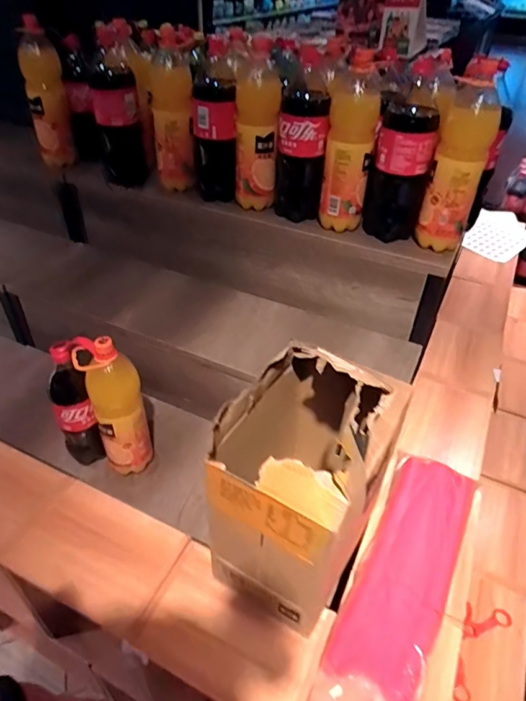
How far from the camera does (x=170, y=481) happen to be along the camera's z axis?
1.013 meters

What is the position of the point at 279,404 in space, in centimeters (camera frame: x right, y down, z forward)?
(3.2, 10.4, 90.8)

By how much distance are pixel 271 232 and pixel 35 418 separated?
714mm

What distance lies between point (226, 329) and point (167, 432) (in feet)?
0.915

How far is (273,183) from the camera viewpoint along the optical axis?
1068 mm

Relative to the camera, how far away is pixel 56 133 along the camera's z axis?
1259 mm

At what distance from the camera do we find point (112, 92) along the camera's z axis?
1.030 meters

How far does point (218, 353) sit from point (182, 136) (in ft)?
1.706

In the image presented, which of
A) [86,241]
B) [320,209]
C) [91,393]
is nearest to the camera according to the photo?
[91,393]

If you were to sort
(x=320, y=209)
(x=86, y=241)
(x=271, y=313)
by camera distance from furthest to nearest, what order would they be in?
(x=86, y=241)
(x=271, y=313)
(x=320, y=209)

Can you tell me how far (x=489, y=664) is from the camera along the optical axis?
3.374 ft

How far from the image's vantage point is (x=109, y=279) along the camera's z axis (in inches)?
45.58

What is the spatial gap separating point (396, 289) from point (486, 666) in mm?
839

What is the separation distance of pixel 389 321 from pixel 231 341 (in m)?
0.366

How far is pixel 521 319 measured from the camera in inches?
78.26

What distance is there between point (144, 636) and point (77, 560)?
0.650ft

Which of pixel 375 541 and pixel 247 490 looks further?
pixel 375 541

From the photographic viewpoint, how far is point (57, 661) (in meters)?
1.463

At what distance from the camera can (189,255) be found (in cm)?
120.0

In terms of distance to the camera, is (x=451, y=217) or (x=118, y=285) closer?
(x=451, y=217)

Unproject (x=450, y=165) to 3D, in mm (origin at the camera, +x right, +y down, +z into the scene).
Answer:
(346, -343, 878)

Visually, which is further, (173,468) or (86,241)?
(86,241)

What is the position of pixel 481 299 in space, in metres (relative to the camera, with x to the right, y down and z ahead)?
(0.727, -0.171, 1.580)
